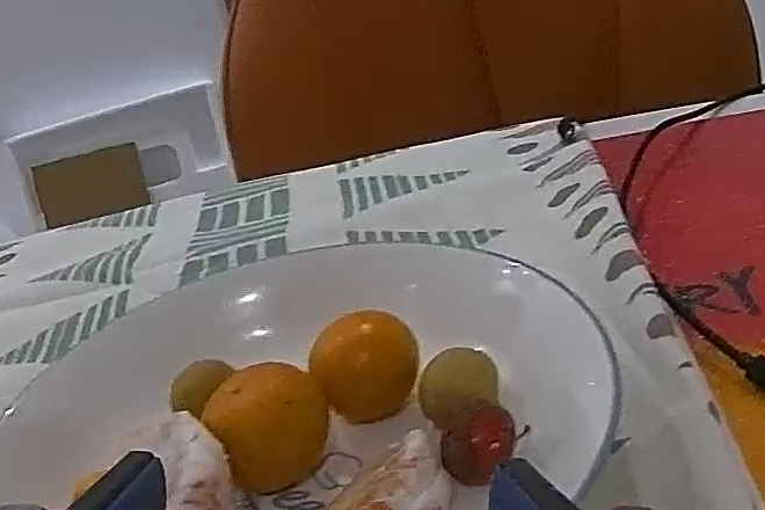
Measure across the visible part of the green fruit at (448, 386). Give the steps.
Physical span: about 2.7 cm
Edges: (419, 401), (494, 363)
Span in pixels = sqrt((494 - 419)^2 + (401 - 363)^2) = 84 px
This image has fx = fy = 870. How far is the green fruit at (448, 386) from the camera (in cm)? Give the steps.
Distance = focal length * physical span / span in pixels = 870 * 2.7 / 84 = 28.0 cm
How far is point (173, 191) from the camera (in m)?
1.799
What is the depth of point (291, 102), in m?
0.714
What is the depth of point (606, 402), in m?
0.222
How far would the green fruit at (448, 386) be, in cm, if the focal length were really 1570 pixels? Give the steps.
Distance = focal length * physical span / span in pixels = 1570 * 2.7 / 84 = 50.5 cm
